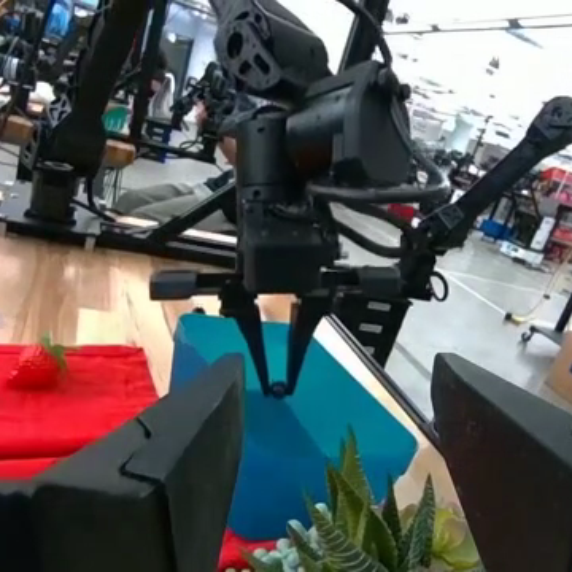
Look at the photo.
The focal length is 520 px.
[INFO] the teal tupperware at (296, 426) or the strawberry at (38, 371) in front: The strawberry
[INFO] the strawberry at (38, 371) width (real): 3 cm
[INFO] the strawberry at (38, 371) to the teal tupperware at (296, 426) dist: 21 cm
